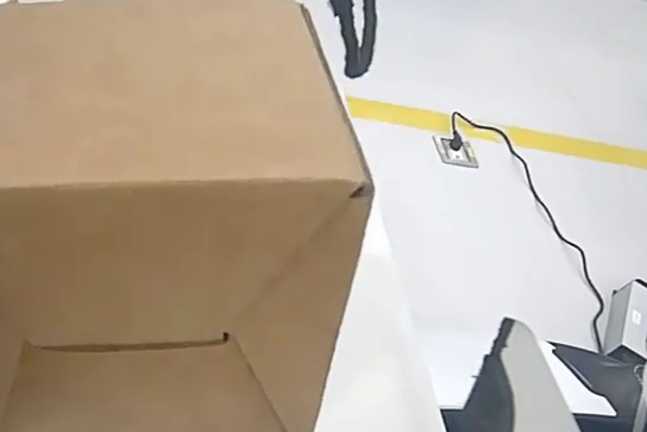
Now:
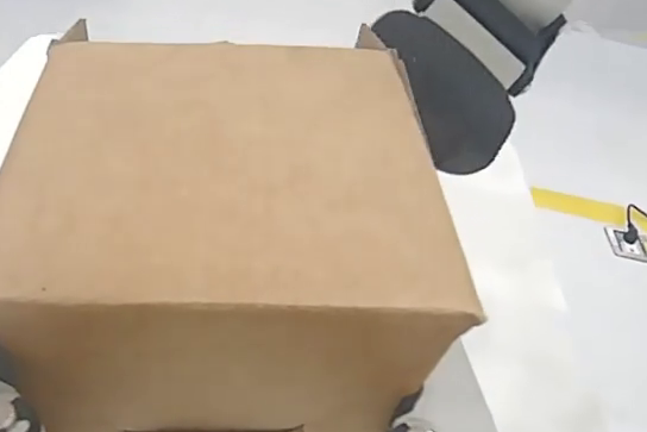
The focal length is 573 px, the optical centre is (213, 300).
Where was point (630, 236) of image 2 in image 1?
[455, 142]
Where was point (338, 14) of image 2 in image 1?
out of view
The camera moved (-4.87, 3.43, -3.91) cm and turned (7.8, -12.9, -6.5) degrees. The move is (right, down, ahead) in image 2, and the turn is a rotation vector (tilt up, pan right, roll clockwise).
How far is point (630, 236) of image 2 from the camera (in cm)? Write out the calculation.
Same point in image 1: (455, 142)
Lens distortion: too large to triangulate
Depth ≈ 156.0 cm
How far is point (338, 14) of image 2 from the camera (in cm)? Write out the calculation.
Same point in image 1: out of view, so can't triangulate
Depth ≈ 234.9 cm
